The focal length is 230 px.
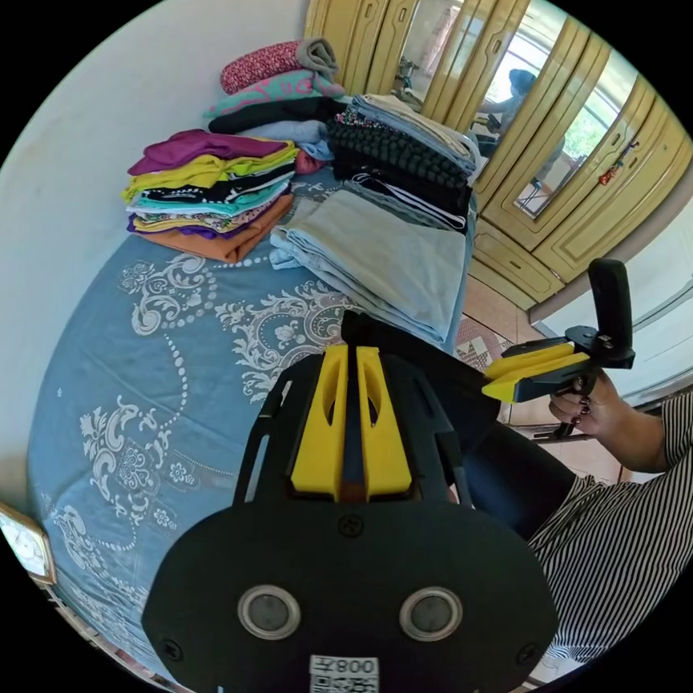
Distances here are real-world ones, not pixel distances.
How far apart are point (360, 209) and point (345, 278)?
11.12 inches

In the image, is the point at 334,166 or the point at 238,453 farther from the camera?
the point at 334,166

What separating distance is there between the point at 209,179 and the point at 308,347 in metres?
0.495

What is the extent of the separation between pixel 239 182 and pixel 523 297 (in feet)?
7.335

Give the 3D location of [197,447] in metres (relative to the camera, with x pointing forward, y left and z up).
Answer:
(0.421, 0.347, -0.228)

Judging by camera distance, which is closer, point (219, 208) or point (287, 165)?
point (219, 208)

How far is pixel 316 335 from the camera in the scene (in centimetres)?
55.6

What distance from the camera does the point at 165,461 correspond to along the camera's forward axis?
392mm

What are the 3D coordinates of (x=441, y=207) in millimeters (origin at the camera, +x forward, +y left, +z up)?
(695, -345, 513)

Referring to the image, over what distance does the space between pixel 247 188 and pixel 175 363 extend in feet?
1.654

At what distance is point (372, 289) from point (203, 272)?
50.6 centimetres

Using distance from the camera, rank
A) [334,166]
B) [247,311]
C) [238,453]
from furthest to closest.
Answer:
1. [334,166]
2. [247,311]
3. [238,453]

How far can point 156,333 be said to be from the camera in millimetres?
498

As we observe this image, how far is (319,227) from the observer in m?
0.561

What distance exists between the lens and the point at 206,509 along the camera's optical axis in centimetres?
37.0

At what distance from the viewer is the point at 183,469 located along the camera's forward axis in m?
0.395

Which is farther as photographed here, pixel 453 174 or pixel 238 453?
pixel 453 174

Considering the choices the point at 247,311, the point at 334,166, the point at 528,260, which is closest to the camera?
the point at 247,311

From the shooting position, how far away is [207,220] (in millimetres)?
486

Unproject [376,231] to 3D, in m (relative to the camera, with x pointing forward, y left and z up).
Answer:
(0.625, -0.087, 0.345)

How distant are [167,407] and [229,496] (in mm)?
263

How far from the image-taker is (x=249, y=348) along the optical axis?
1.712 feet

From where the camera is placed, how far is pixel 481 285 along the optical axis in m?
1.737
